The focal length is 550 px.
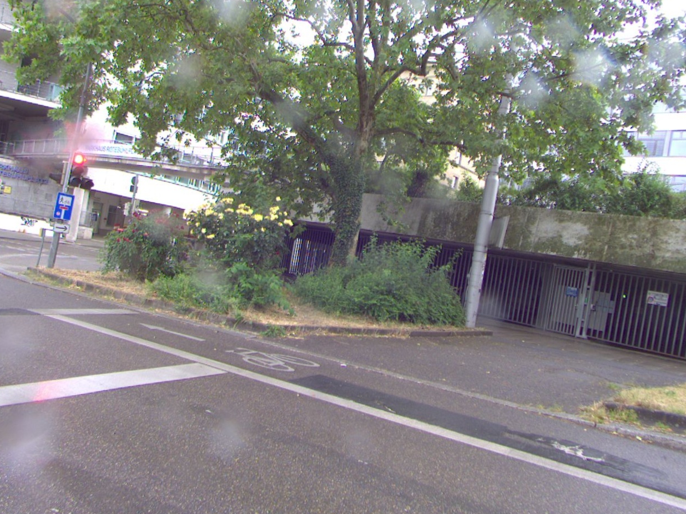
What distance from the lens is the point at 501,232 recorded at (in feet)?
48.3

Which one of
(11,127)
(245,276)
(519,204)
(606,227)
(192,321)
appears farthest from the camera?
(11,127)

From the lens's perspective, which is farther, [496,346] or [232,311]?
[496,346]

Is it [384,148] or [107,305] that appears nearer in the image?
[107,305]

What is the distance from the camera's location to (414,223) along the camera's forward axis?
2214cm

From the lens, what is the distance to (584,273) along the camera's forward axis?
61.6 feet

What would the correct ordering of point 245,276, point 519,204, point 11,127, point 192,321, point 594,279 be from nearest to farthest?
1. point 192,321
2. point 245,276
3. point 519,204
4. point 594,279
5. point 11,127

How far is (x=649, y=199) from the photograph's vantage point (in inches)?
683

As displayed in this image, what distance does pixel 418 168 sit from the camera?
2359cm

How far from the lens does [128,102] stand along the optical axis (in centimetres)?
1869

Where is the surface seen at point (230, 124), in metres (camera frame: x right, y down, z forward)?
(-4.10, -4.67, 20.04)

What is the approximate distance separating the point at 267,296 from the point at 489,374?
4.57 meters

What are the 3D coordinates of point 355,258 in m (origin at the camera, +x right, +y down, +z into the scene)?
(0.38, 0.06, 16.13)

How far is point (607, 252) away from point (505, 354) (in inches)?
306

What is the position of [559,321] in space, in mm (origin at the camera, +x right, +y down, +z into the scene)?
(7610, 2184, 19275)

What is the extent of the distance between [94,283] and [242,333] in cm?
531

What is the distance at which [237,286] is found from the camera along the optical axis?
11.3 metres

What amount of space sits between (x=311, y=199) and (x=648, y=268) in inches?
457

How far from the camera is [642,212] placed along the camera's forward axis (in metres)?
17.1

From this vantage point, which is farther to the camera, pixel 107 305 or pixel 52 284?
pixel 52 284

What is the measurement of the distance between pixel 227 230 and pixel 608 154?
767 centimetres

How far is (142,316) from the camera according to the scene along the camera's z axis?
32.7 feet

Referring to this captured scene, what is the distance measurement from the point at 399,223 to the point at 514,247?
4281mm
